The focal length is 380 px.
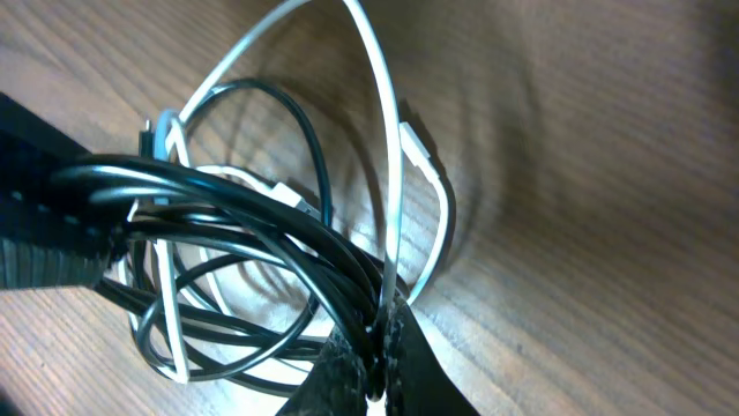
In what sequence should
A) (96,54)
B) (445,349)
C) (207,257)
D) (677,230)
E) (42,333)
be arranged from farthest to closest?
1. (42,333)
2. (96,54)
3. (207,257)
4. (445,349)
5. (677,230)

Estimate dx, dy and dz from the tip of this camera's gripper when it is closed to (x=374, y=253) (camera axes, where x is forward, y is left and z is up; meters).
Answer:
(0.062, -0.004, 0.015)

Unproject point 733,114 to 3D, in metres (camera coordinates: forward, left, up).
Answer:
(0.118, -0.117, 0.029)

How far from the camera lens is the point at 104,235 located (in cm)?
7.4

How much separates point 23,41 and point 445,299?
27.5 centimetres

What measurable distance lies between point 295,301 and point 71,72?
18.0 centimetres

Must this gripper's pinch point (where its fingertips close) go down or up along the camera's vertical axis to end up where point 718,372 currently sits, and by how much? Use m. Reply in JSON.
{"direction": "down", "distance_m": 0.020}

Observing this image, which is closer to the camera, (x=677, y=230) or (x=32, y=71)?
(x=677, y=230)

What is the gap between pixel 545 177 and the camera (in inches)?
5.35

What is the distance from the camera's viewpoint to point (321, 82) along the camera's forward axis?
0.529 ft

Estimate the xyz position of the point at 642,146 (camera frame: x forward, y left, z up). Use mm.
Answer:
(126, -94, 20)

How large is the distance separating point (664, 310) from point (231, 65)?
0.653 feet

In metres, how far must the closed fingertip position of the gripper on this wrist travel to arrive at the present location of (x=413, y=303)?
0.06

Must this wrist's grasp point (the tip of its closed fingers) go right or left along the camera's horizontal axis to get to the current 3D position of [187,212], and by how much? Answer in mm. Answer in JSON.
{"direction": "left", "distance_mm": 40}

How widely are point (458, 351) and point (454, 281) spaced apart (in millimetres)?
28

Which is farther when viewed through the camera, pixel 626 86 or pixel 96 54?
pixel 96 54

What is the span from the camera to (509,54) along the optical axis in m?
0.14

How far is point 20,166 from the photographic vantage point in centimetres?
6.2

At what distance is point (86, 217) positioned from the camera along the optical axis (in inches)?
2.80

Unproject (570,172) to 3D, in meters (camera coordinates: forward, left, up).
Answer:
(0.133, -0.073, 0.012)

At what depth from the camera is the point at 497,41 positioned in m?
0.14

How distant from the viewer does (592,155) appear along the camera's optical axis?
0.430ft

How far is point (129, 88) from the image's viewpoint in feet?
0.64

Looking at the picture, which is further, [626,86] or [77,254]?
[626,86]

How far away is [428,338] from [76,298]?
0.656 feet

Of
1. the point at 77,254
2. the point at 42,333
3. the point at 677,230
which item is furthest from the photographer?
the point at 42,333

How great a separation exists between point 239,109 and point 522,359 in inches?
6.31
